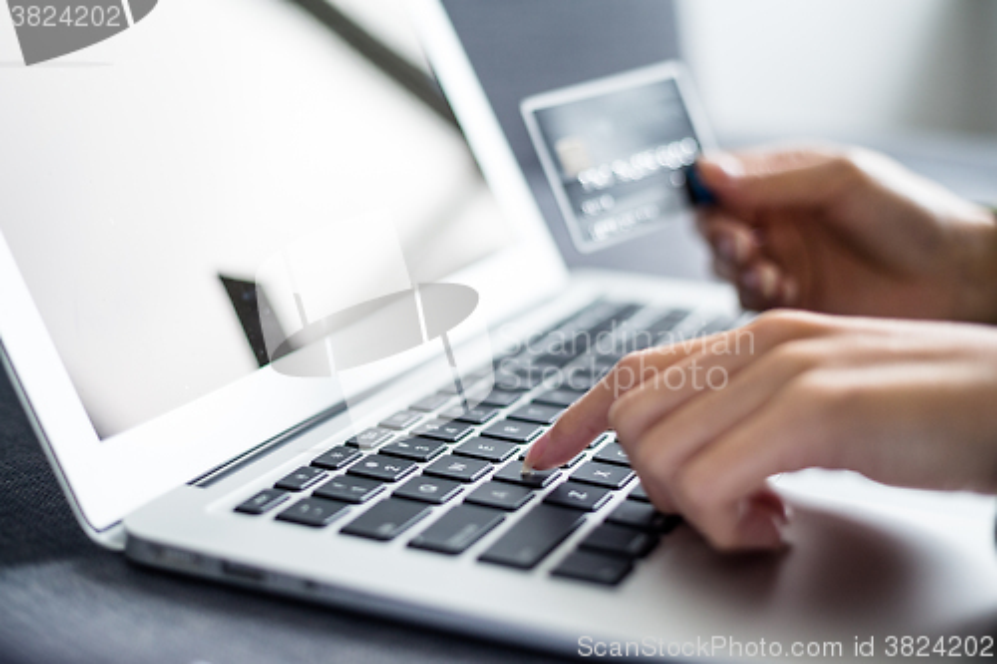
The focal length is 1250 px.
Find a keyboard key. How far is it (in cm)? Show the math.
Location: (533, 537)
Edges: (485, 561), (577, 511)
Span in pixels = √((577 − 485)² + (561 − 511)²) = 105 px
Physical span ≈ 2.4 cm
Distance from the camera = focal length × physical span / span in pixels = 1250 × 2.4 / 105 = 28.6 cm
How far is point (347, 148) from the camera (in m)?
0.410
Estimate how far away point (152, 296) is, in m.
0.340
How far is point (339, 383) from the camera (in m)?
0.371
